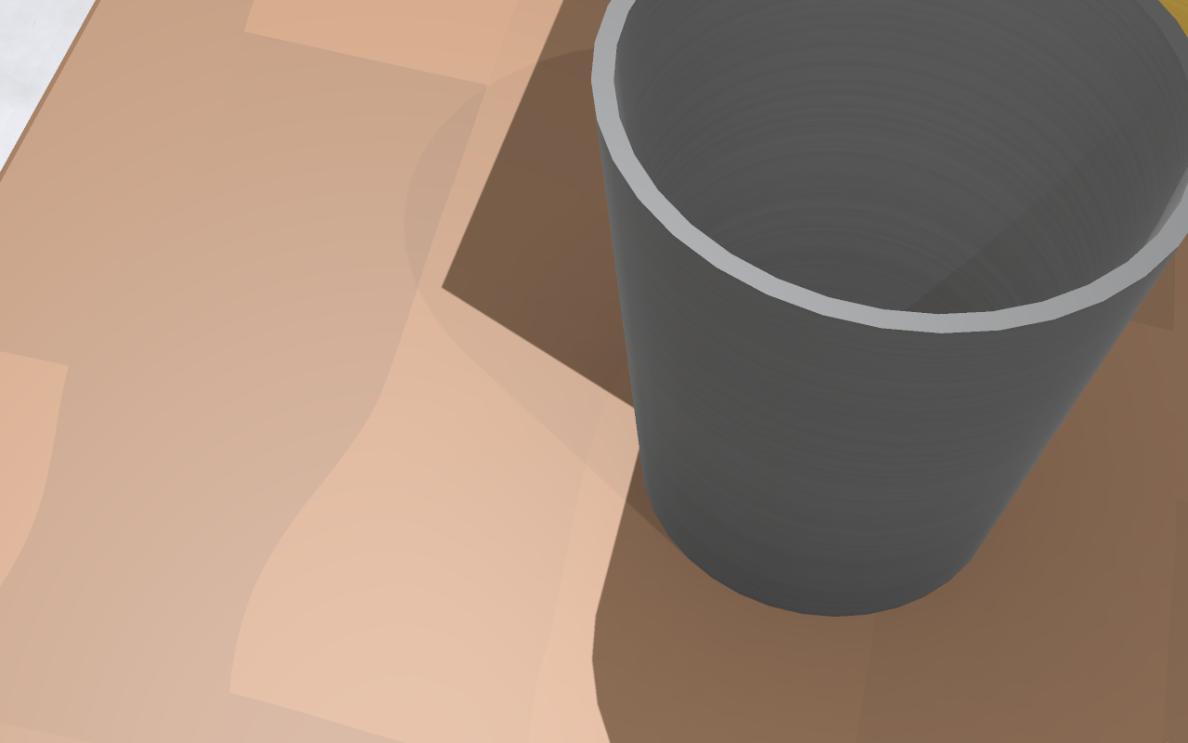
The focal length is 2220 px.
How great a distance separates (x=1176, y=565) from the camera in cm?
35.5

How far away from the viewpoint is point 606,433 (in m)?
0.36

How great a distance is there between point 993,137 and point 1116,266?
35 mm

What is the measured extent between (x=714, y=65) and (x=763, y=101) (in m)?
0.01

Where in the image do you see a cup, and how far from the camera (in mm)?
(882, 211), 359 mm

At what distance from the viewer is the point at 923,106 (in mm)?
343

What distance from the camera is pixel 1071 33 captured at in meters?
0.32

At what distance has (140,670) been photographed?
334 millimetres

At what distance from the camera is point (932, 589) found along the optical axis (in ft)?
1.14

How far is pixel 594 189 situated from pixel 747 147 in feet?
0.19

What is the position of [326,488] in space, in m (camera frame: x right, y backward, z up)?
(-0.043, -0.356, -0.019)

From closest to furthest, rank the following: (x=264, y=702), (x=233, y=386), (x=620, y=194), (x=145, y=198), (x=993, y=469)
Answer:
(x=620, y=194), (x=993, y=469), (x=264, y=702), (x=233, y=386), (x=145, y=198)

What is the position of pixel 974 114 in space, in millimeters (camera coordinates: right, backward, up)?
(58, -340, 39)

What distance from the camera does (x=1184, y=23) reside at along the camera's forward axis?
411mm

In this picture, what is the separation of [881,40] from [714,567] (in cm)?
8.5

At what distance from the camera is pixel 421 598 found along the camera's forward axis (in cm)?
34.4

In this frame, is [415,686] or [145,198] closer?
[415,686]
